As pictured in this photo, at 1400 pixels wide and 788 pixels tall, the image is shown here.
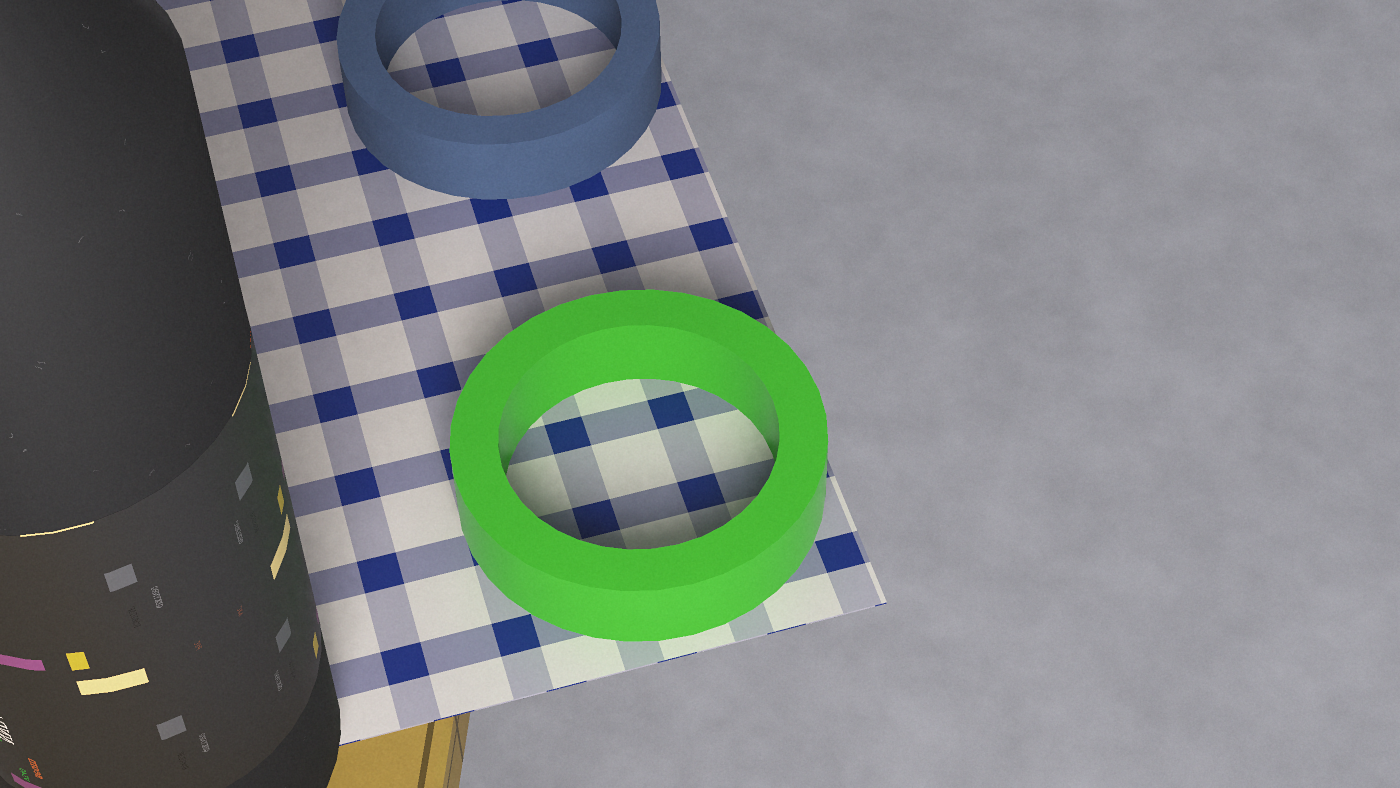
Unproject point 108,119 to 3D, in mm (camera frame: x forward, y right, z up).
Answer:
(453, -105, 49)

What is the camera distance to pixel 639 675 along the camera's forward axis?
68.45 inches

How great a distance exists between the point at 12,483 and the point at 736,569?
0.220 m

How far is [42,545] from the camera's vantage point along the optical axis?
51.0cm

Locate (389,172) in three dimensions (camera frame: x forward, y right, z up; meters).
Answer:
(0.779, -0.095, 0.068)

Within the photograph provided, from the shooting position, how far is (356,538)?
695mm

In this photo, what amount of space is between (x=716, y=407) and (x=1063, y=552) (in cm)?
111.1

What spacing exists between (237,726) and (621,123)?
0.256 metres

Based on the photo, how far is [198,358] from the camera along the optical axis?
19.78 inches

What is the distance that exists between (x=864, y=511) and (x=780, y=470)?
1150 mm

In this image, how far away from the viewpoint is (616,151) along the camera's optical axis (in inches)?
30.63

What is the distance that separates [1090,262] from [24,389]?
1.555 meters

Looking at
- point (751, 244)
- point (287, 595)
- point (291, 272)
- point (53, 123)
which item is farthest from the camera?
point (751, 244)

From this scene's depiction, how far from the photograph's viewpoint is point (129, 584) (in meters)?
0.529

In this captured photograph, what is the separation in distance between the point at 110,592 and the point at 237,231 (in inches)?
9.99

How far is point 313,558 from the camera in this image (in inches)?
27.19

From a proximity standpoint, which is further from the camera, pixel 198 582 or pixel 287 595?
pixel 287 595

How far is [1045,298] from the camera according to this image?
1943mm

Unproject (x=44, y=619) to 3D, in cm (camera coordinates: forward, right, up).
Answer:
(53.1, -13.7, -4.7)

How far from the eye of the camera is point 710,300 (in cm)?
71.4

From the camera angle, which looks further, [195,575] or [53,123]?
[195,575]

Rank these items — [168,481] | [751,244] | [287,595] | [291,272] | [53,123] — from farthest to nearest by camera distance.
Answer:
[751,244] → [291,272] → [287,595] → [168,481] → [53,123]
